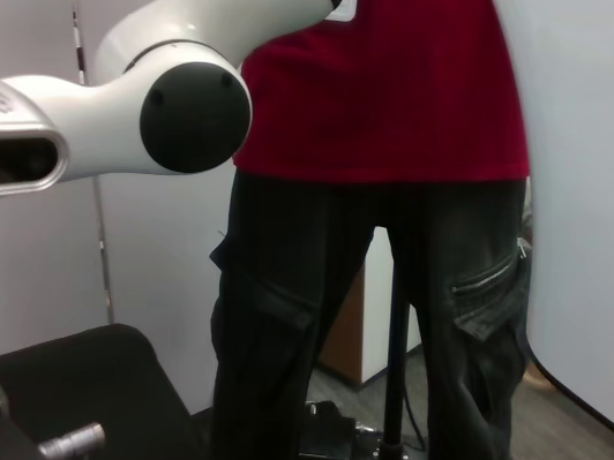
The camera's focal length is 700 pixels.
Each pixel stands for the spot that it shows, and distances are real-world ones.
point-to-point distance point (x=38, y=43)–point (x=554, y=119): 1.040 m
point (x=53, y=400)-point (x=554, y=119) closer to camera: point (x=554, y=119)
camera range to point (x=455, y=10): 0.720 m
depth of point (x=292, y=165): 0.828 m
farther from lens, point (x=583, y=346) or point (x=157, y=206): point (x=157, y=206)
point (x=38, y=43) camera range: 1.169 m
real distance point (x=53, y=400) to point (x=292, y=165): 0.358 m
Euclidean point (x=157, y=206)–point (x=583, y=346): 1.116 m
